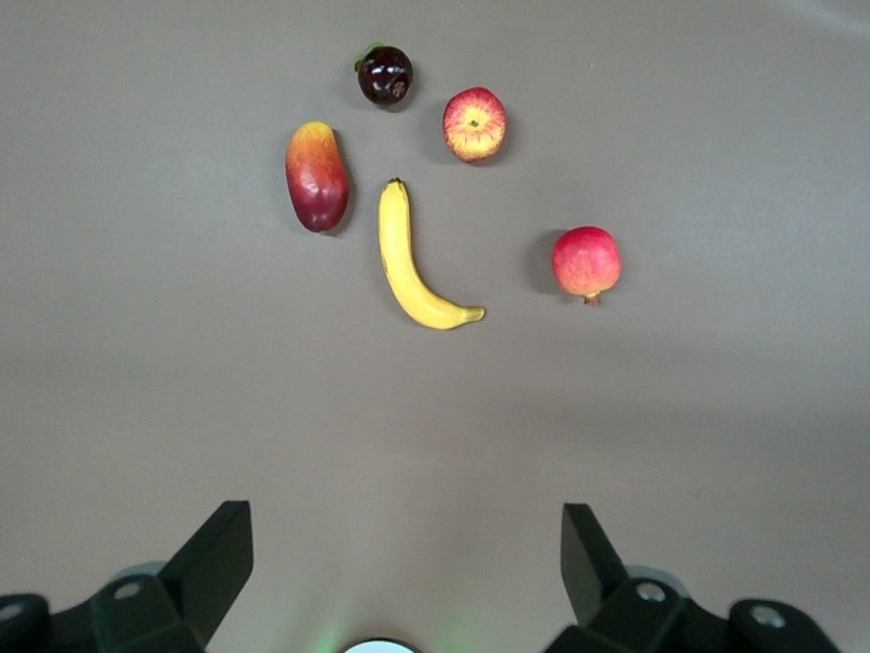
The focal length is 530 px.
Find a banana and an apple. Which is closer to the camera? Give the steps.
Banana: pixel (430, 309), depth ≈ 61.8 cm
Apple: pixel (476, 119), depth ≈ 55.5 cm
Depths: 55.5 < 61.8
Closer to the camera: apple
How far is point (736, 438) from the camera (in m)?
0.661
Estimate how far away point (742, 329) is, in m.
0.640
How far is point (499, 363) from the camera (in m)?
0.660
